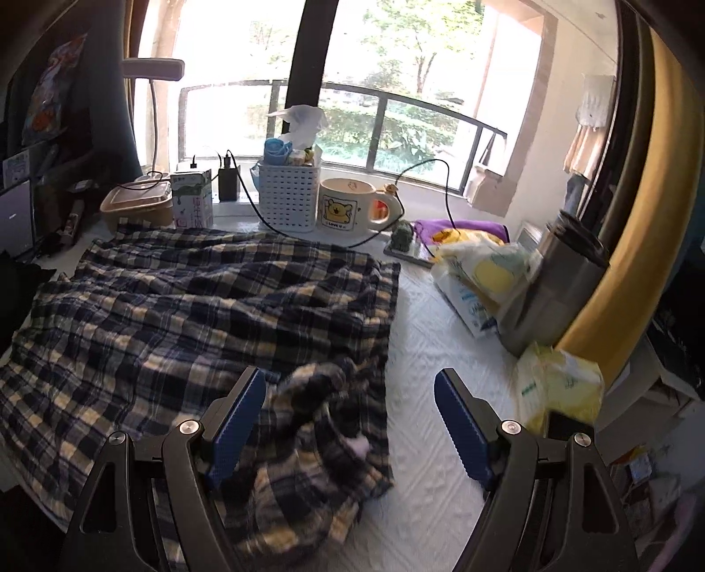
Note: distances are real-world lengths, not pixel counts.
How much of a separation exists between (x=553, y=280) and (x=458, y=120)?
1976mm

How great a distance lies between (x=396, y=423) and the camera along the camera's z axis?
0.21 metres

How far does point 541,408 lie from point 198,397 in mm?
302

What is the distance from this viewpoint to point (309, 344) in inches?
9.26

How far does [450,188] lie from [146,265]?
2.14 meters

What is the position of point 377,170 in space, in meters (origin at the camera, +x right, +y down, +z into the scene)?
(0.208, -0.985, 1.853)

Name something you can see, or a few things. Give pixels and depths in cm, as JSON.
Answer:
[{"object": "white table", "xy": [440, 351], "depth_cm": 27.4}]

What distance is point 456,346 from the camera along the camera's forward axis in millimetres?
281

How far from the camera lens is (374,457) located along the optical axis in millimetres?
172

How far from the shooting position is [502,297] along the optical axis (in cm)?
27.9

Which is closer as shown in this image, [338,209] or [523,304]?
[523,304]

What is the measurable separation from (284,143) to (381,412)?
388 mm

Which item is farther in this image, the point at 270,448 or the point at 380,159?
the point at 380,159

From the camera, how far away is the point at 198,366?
196 millimetres

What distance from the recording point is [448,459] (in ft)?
0.60

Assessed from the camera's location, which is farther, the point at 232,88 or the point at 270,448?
the point at 232,88

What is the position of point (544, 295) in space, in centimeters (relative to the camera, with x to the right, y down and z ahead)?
(20.1, -0.6, 22.7)

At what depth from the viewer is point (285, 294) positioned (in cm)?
27.5
